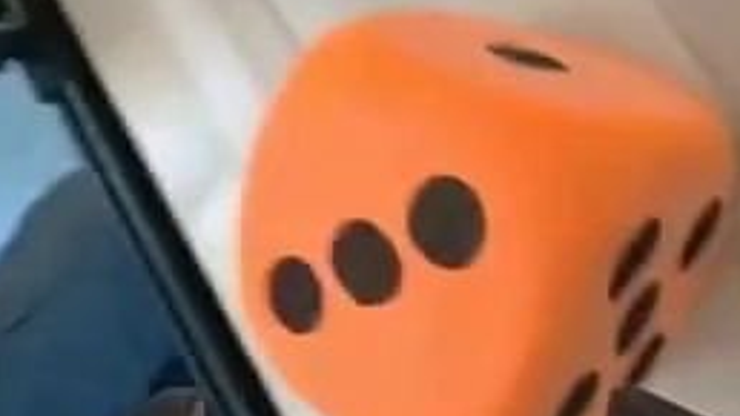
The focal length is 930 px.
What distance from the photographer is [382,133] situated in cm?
17.2

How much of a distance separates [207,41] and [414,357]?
0.576 ft

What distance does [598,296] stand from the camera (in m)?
0.170

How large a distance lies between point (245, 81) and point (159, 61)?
0.152ft

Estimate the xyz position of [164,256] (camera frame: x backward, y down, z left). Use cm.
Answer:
(-35.1, 1.9, 7.8)

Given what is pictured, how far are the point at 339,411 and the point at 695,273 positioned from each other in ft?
0.282

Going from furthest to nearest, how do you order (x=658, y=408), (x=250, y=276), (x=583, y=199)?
(x=250, y=276) > (x=583, y=199) > (x=658, y=408)

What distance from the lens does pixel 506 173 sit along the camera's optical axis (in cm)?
16.2

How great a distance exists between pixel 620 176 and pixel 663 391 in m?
0.083

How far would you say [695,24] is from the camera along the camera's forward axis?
0.213 m

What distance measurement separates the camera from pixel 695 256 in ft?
0.671

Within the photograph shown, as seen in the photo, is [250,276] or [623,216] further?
[250,276]

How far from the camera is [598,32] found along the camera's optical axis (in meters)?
0.228

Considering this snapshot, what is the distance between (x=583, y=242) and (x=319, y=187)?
5.0cm

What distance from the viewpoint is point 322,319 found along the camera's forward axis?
184 mm

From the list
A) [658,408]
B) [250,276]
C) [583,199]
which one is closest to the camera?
[658,408]

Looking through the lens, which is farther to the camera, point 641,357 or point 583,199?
point 641,357

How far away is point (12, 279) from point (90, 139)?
52.7 cm

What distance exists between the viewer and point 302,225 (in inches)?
7.24

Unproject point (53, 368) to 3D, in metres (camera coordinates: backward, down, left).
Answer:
(-0.814, 0.143, 0.283)

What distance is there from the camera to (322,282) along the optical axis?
18.3cm

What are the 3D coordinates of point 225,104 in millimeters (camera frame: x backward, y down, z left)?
(-315, -34, 49)
